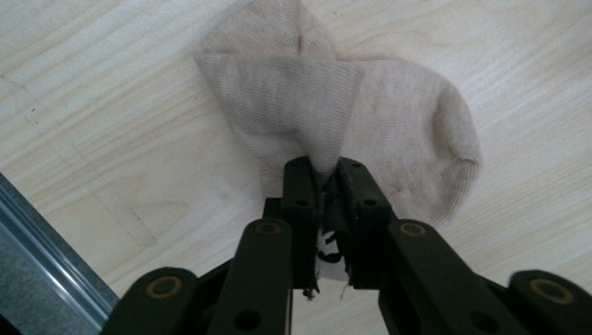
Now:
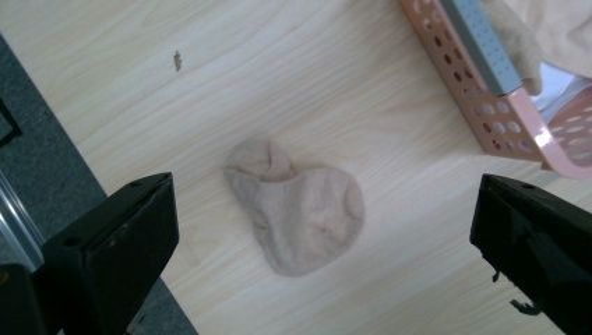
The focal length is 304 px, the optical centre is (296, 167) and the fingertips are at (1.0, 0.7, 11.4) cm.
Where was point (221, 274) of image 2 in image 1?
[197, 258]
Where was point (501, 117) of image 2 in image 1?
out of view
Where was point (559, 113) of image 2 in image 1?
out of view
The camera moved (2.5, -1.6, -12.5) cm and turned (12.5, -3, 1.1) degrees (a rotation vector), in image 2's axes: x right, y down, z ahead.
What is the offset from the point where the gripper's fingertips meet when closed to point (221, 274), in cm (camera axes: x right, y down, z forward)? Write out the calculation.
Same point in image 1: (197, 258)
Lens distortion: small
Without the rotation = (197, 258) rotated by (-12.5, 3, -1.1) degrees = (208, 336)
Disparity in y = 336 - 274 = 62 px
Pixels from centre = 336 - 167 = 169 px
Depth = (focal length * move down - pixels from centre * move ahead) / disparity = (304 * (-1.6) - 169 * (-12.5)) / 62 = (-486.4 - (-2112.5)) / 62 = 1626.1 / 62 = 26.2 cm
Right of the camera = (x - centre x) * depth / focal length = (221 - 296) * 26.2 / 304 = -6.5 cm
Down from the camera = (y - centre y) * depth / focal length = (274 - 167) * 26.2 / 304 = 9.2 cm
From the fingertips = (right, down, depth) - fingertips = (-6.5, 9.2, 26.2) - (1.0, 0.7, 11.4) = (-7.5, 8.5, 14.8) cm
If I closed now, would that point be between the fingertips? no
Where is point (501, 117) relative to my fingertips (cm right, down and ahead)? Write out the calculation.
Same point in image 1: out of view, so can't triangulate
Depth ≈ 20.5 cm
Right of the camera ≈ 14.0 cm
Down from the camera ≈ -3.4 cm
From the fingertips = (right, down, depth) - fingertips = (14.0, -3.4, 20.5) - (1.0, 0.7, 11.4) = (13.0, -4.1, 9.1) cm
If I closed now, would that point be between the fingertips? no
